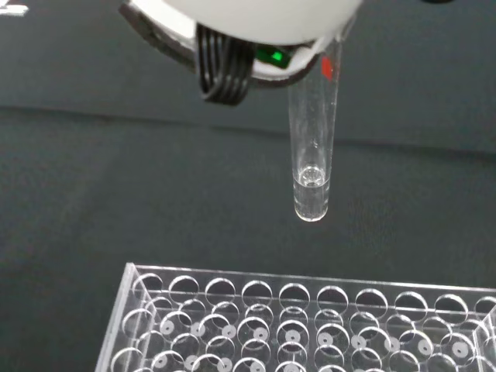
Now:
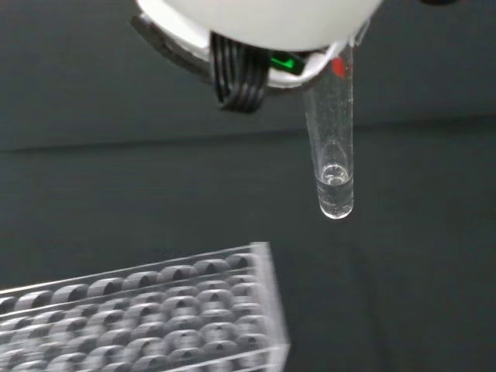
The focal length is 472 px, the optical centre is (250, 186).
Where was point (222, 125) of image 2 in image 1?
[444, 138]
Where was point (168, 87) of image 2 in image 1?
[384, 87]
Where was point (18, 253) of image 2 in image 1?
[218, 231]
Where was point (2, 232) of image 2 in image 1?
[205, 206]
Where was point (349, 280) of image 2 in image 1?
out of view
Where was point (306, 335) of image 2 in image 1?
out of view
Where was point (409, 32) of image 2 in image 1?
out of view
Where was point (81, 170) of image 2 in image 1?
[286, 159]
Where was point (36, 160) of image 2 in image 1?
[242, 141]
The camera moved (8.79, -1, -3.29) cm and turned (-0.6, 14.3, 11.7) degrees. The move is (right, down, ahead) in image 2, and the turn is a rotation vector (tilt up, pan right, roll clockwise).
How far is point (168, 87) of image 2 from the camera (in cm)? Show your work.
Match in image 1: (384, 87)
Lens distortion: small
Without the rotation = (384, 87) rotated by (0.6, -14.3, -11.7) degrees = (241, 73)
Shift in x = 241 − 168 = 73 px
Pixels from centre = 241 − 250 = -9 px
Depth = (focal length × move right − pixels from centre × move ahead) / shift = (472 × 8.79 − (-9) × (-3.29)) / 73 = (4148.88 − 29.61) / 73 = 4119.27 / 73 = 56.4 cm
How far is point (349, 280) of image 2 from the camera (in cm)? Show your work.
Match in image 1: out of view, so can't triangulate
Estimated depth ≈ 42.4 cm
